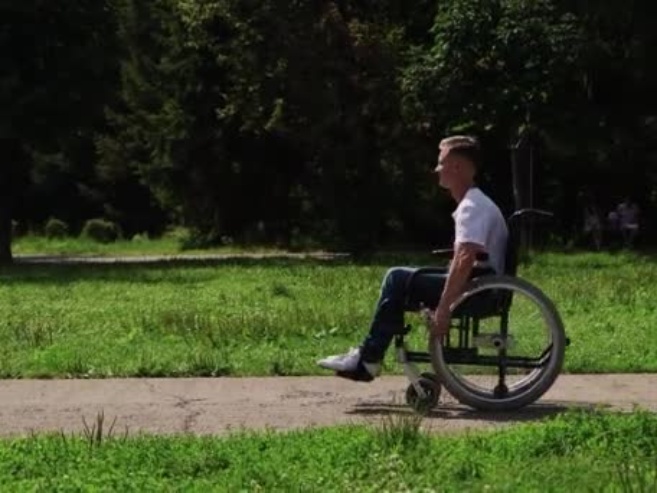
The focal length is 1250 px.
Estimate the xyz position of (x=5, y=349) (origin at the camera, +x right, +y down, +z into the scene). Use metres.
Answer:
(-2.77, 0.88, 10.62)

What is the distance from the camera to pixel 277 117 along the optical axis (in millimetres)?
31766

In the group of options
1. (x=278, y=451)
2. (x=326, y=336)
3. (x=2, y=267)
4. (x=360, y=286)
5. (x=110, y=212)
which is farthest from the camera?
(x=110, y=212)

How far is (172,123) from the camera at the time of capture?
4477cm

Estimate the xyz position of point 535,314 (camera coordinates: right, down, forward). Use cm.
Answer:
(129, 43, 779)

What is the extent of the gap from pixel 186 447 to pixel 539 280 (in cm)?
1259

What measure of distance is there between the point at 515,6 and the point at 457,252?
2460 centimetres

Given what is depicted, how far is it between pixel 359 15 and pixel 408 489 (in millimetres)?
27920

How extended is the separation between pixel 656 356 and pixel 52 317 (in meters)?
6.54

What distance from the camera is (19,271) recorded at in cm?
2348

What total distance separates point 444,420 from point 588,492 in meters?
2.44

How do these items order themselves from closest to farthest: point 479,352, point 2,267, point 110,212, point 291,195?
point 479,352
point 2,267
point 291,195
point 110,212

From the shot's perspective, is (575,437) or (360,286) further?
(360,286)

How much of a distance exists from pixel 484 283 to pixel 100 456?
111 inches

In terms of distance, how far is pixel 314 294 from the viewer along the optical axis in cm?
1601

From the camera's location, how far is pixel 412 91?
101 ft

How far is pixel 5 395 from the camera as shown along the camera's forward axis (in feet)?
27.5

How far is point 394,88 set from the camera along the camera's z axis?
30.9 meters

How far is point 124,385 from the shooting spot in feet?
28.7

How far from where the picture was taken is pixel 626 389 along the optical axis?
8404mm

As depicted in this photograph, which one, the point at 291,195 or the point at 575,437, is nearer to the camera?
the point at 575,437

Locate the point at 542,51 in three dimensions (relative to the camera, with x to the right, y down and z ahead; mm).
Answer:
(5339, -4872, 31155)

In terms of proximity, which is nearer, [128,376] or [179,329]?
[128,376]
